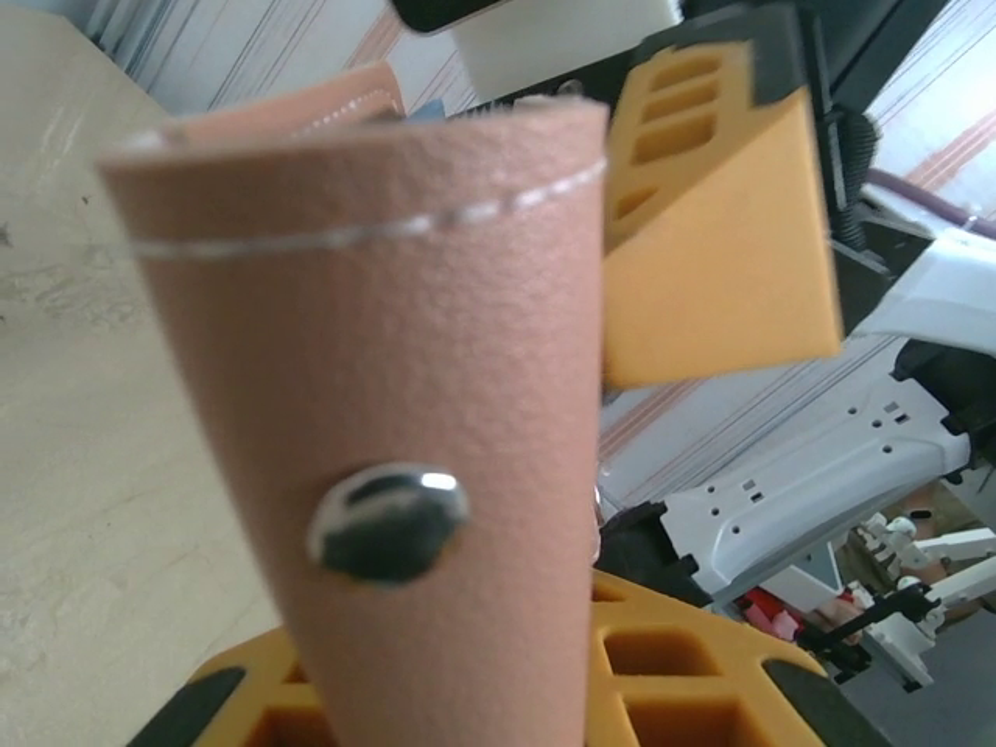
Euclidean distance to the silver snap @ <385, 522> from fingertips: 0.06 m
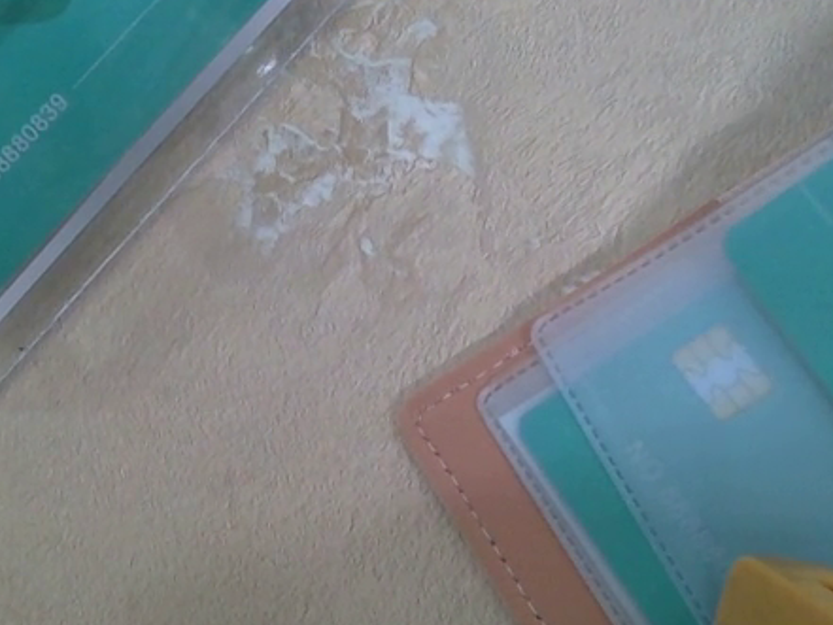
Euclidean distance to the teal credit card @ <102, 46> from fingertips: 0.09 m
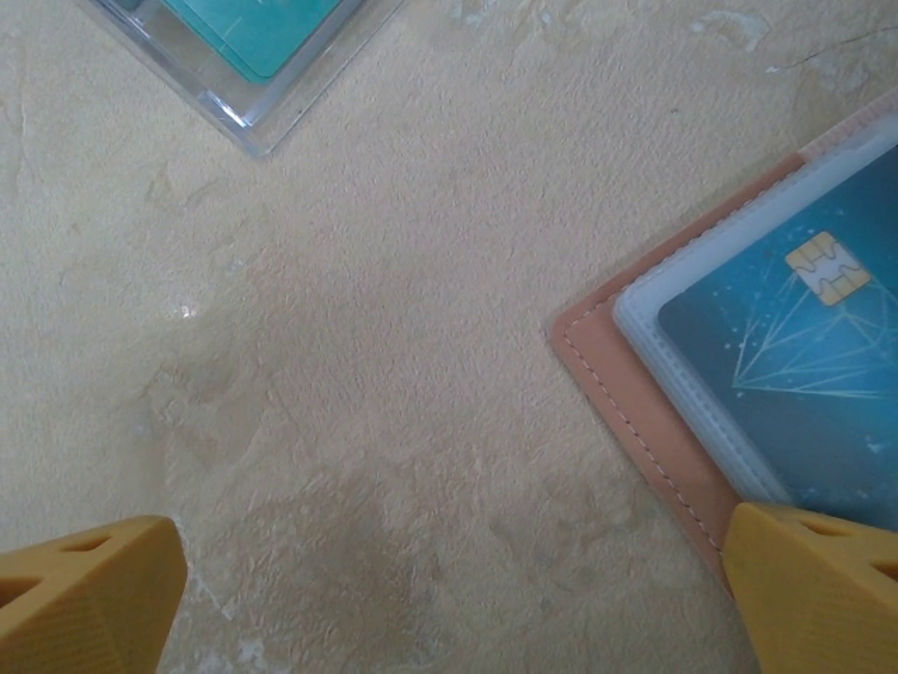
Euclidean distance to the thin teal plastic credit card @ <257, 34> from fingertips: 0.12 m
